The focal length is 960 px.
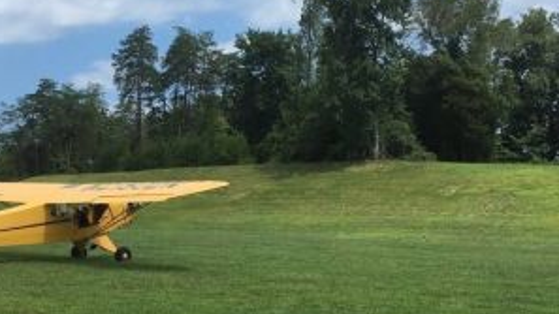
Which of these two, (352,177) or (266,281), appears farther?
(352,177)

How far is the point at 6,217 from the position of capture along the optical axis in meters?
23.3

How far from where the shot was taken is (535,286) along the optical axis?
19.5m

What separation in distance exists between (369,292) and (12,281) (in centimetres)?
667

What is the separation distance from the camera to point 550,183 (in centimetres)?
5469

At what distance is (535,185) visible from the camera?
178 ft

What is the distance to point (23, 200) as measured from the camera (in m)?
26.6

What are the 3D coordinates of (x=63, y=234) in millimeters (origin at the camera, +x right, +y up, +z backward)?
(-5529, -1972, -24491)

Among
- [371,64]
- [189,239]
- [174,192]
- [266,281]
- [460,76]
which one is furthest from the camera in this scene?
[460,76]

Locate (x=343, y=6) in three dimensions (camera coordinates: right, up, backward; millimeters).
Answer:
(4243, 9998, -64151)

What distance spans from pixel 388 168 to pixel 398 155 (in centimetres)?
1204

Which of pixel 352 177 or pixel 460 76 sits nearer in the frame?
pixel 352 177

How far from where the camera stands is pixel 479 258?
2676 cm

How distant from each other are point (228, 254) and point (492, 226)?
826 inches

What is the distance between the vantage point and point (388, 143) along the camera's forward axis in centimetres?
7288

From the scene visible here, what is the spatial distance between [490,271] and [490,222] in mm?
22848

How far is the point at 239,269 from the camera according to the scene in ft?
70.2

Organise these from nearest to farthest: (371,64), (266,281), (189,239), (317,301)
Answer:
(317,301), (266,281), (189,239), (371,64)

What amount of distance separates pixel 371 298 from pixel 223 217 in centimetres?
3365

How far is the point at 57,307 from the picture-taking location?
1427 centimetres

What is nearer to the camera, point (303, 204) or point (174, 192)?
point (174, 192)

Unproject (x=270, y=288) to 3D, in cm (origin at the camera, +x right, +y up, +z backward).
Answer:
(-17, -243, -1774)

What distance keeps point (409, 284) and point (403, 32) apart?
49.9 m
